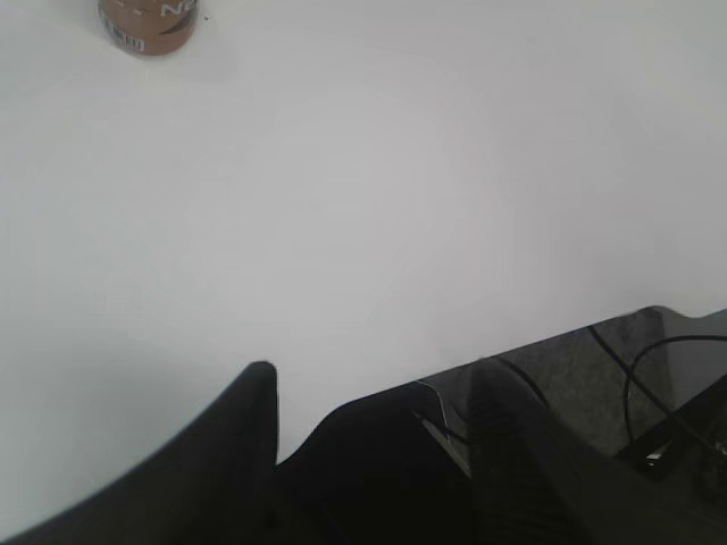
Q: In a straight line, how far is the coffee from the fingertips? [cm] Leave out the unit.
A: 27.0
